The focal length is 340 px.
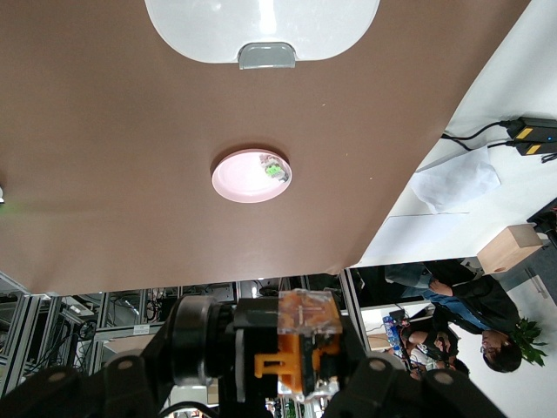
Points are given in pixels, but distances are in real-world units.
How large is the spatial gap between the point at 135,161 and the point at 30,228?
38.5cm

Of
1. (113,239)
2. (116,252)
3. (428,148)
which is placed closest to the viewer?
(428,148)

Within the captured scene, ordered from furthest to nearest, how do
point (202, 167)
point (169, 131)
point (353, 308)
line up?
point (353, 308) → point (202, 167) → point (169, 131)

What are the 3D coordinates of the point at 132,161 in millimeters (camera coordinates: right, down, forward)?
(-305, -105, 690)

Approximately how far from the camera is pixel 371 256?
4.259ft

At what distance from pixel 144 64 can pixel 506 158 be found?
2.905 feet

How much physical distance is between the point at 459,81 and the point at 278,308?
2.187ft

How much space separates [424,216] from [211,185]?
69.0 centimetres

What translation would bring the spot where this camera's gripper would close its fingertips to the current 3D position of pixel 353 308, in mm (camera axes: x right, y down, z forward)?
(279, 293, 1082)

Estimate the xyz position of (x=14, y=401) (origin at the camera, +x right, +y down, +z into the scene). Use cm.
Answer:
(-7.3, 5.2, 9.3)

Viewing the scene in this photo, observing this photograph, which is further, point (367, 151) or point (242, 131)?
point (367, 151)

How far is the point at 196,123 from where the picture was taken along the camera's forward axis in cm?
62.9

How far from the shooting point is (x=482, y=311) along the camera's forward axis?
7.034 feet

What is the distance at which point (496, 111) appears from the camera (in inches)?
28.53

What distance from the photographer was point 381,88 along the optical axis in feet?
2.036

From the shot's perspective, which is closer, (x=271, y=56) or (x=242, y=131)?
(x=271, y=56)

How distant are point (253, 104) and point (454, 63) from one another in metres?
0.365

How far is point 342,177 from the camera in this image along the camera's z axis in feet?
2.735

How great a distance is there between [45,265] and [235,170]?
27.55 inches

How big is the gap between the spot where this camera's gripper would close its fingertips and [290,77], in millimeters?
506

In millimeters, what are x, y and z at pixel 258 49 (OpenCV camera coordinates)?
(-24, -176, 361)

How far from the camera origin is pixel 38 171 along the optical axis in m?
0.678

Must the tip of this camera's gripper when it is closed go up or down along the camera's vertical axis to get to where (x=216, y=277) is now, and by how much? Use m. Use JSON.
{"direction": "down", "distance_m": 0.175}

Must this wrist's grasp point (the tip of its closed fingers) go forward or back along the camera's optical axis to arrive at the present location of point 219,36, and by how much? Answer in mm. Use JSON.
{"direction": "forward", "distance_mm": 185}

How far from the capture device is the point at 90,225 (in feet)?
2.831

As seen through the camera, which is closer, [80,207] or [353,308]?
[80,207]

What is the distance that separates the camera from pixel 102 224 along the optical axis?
862mm
